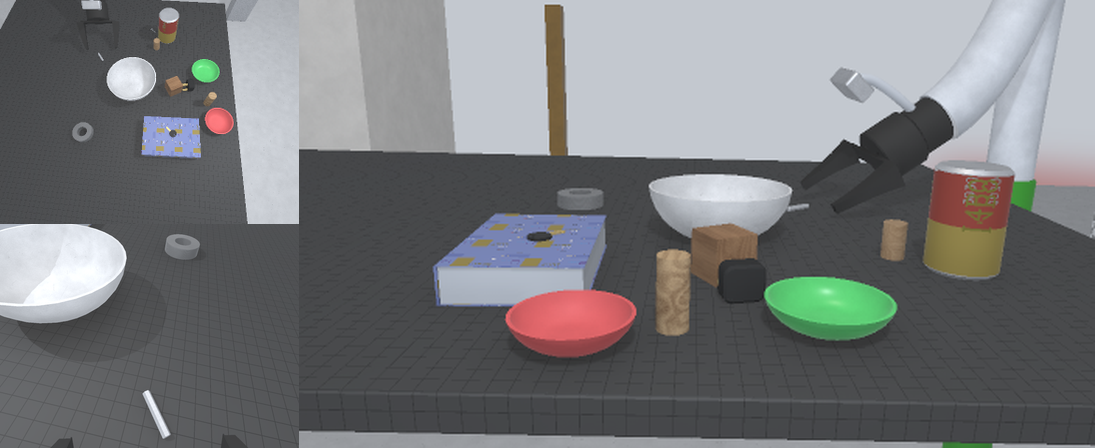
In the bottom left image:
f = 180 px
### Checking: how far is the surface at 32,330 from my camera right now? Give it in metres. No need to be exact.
0.21m

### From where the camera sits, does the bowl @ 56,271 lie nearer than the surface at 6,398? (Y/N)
N

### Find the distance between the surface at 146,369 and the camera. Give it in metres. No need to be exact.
0.19m

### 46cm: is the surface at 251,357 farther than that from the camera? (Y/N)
N

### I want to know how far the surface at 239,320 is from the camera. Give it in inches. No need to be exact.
10in

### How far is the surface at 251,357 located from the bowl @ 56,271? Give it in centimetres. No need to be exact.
29cm

